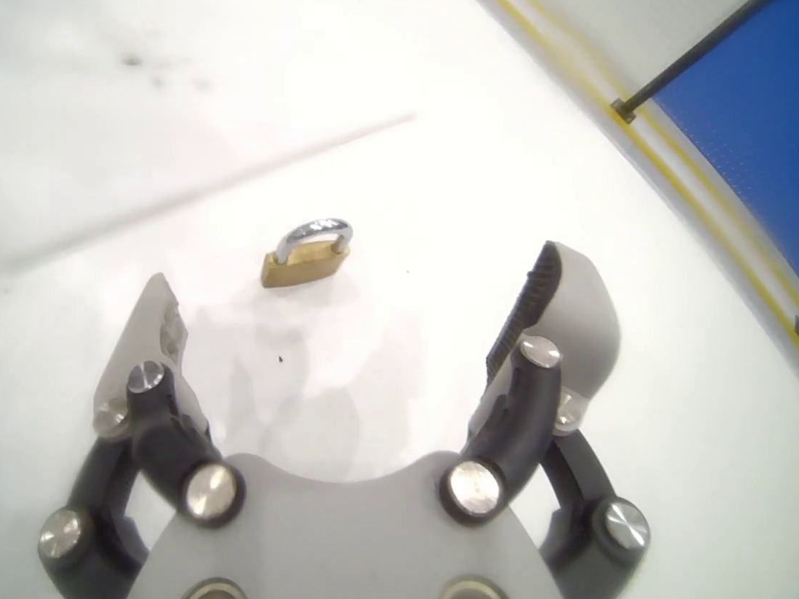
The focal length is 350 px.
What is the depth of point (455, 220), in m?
0.266
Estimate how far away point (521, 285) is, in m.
0.261
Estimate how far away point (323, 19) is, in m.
0.310
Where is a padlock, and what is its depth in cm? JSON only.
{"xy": [294, 263], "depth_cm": 18.0}
